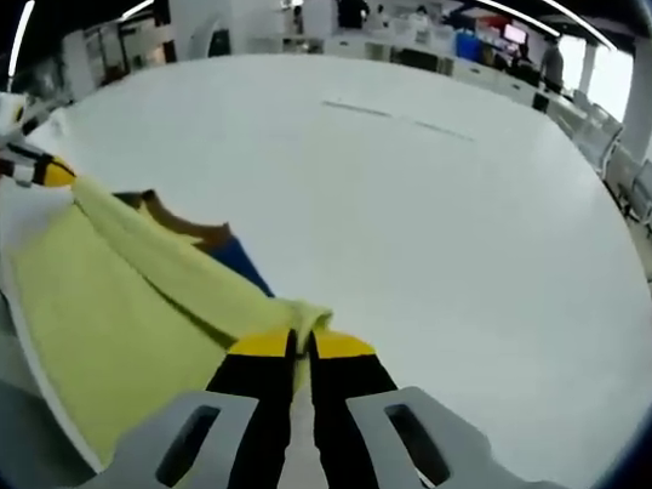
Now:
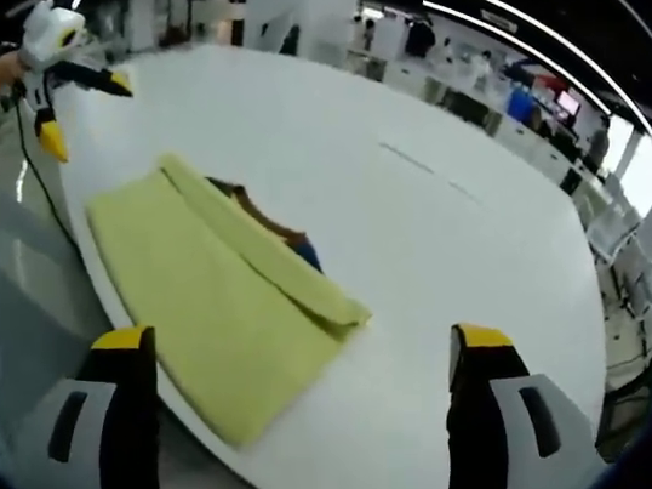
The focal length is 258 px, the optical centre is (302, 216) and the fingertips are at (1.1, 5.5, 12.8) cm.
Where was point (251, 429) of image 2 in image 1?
out of view
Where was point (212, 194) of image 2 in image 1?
[115, 210]
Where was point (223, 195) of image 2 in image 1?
[128, 208]
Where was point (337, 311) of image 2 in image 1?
[256, 322]
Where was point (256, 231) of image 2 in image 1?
[158, 239]
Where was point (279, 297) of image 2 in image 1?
[179, 317]
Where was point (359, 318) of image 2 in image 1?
[300, 323]
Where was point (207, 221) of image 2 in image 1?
[110, 243]
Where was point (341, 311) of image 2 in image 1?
[264, 321]
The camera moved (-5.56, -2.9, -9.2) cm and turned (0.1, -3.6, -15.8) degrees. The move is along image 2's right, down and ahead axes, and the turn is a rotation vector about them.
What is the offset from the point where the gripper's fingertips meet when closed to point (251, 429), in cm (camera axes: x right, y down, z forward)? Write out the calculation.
Same point in image 1: out of view, so can't triangulate
Depth ≈ 14.7 cm
Right of the camera ≈ -4.0 cm
Down from the camera ≈ 16.5 cm
Offset = (right, down, depth) - fingertips = (-4.0, 16.5, 14.7) - (1.1, 5.5, 12.8) = (-5.1, 11.0, 1.9) cm
Would closing now pinch that exact spot? no
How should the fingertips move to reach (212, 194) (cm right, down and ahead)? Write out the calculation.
Same point in image 1: (115, 210)
Lens distortion: too large to triangulate
Depth ≈ 32.7 cm
Right of the camera ≈ -11.9 cm
Down from the camera ≈ -2.9 cm
Offset = (right, down, depth) - fingertips = (-11.9, -2.9, 32.7) - (1.1, 5.5, 12.8) = (-13.0, -8.4, 19.9) cm
Would closing now pinch that exact spot? no
